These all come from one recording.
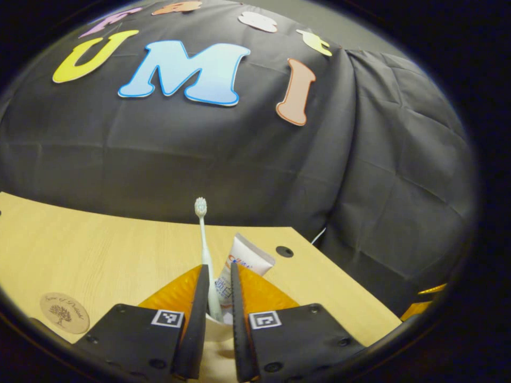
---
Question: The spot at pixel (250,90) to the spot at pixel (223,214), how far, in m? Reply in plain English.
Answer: Close to 0.503 meters.

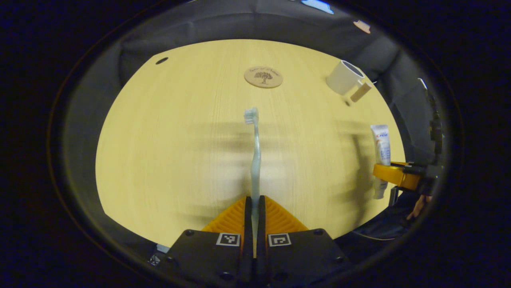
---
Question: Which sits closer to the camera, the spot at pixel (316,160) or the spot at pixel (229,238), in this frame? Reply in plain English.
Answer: The spot at pixel (229,238) is the nearer one.

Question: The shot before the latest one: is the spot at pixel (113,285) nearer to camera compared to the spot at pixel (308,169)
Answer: Yes

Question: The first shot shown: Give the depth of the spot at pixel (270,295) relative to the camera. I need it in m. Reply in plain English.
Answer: Looks like 0.086 meters.

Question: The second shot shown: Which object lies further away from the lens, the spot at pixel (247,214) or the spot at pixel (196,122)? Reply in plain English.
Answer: The spot at pixel (196,122) is further away.

